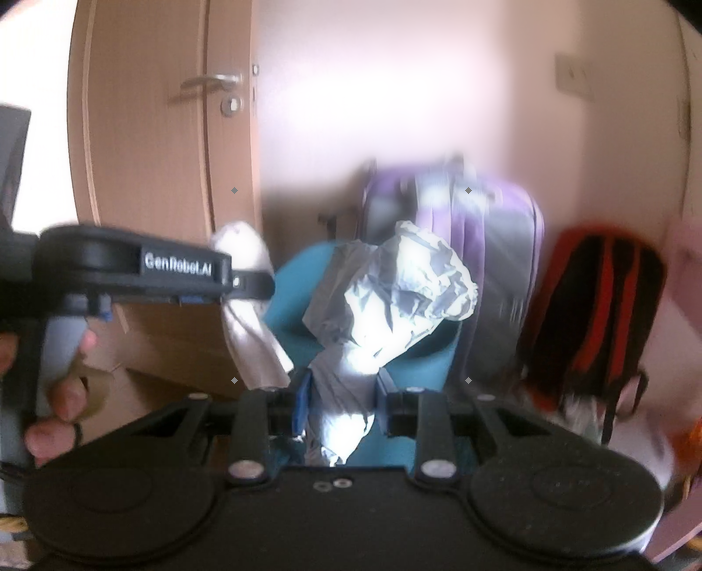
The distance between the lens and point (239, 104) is 61.8 centimetres.
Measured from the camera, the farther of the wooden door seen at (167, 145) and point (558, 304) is the wooden door seen at (167, 145).
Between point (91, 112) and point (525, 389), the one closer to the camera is point (525, 389).
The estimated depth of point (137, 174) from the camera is 76.4 centimetres.
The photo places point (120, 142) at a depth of 72.7 centimetres.
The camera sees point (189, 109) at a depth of 64.8 centimetres.
